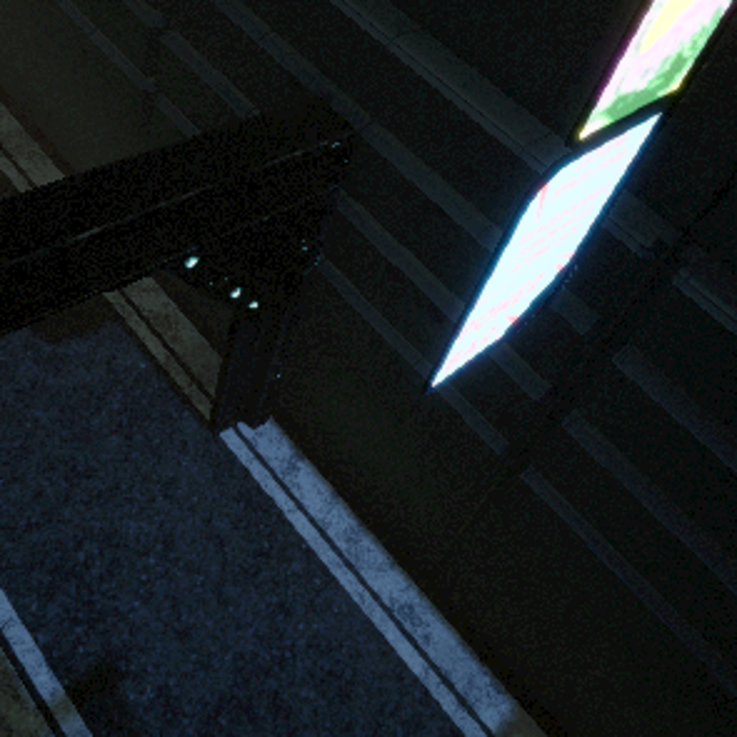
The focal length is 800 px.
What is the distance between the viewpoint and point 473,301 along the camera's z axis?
454cm

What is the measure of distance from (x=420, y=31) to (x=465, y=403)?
3.54 meters

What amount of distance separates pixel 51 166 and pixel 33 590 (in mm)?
6512

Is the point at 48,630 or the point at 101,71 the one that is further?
the point at 101,71

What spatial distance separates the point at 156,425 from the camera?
10476 mm

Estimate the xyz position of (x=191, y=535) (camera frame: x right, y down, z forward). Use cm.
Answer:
(-199, 182, 984)

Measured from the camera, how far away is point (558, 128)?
5.71m

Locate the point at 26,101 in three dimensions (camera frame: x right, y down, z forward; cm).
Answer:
(-546, -432, 1261)

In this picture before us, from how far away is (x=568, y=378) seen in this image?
6761 millimetres

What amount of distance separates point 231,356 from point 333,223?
2.18m

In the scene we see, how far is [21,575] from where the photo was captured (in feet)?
30.1

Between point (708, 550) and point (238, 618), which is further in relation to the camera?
point (238, 618)

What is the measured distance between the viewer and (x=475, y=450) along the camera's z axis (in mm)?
7993

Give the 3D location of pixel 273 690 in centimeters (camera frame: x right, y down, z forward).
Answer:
(-94, 323, 917)

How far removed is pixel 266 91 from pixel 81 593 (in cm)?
562

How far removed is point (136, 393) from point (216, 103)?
13.3 feet

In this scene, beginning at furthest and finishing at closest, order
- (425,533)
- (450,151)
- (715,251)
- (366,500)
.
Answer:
1. (366,500)
2. (425,533)
3. (450,151)
4. (715,251)

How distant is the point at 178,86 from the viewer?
8.80 m

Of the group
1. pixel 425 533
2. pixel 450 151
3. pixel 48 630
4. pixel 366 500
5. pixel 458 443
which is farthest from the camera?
pixel 366 500

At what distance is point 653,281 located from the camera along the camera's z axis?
6041 mm

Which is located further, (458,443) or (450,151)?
(458,443)

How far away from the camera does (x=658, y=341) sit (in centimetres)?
577

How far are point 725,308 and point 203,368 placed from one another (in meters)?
7.41
